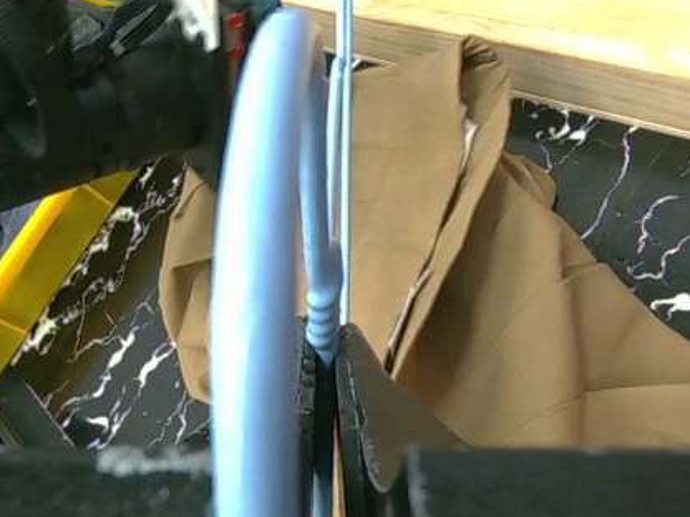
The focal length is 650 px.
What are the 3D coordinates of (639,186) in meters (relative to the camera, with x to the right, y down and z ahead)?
(0.169, -0.041, 0.373)

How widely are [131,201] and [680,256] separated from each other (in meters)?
0.417

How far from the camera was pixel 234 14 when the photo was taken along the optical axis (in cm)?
28.9

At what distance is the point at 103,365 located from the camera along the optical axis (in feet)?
1.567

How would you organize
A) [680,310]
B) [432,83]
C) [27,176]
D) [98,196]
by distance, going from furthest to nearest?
[98,196] → [432,83] → [680,310] → [27,176]

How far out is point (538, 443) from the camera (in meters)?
0.283

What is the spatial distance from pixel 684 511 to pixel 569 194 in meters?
0.378

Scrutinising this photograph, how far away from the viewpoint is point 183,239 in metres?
0.402

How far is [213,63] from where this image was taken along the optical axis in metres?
0.289

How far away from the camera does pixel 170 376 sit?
447 mm

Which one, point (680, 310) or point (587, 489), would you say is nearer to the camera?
point (587, 489)

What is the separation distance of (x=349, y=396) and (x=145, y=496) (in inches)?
2.46

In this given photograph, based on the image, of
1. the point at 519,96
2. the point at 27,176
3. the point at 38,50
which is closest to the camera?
the point at 38,50

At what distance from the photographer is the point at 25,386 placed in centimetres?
50.2

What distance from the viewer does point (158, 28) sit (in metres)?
0.294

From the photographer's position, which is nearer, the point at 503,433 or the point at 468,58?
the point at 503,433

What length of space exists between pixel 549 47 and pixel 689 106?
83 mm

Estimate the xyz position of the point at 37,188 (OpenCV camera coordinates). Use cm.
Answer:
(-13.3, -3.1, 27.8)

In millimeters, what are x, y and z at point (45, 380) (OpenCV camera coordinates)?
(-230, 94, 495)

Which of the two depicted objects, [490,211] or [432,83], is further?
[432,83]

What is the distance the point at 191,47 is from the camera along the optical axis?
0.291 m

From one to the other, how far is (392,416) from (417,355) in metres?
0.228

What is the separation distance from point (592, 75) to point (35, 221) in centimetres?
40.3
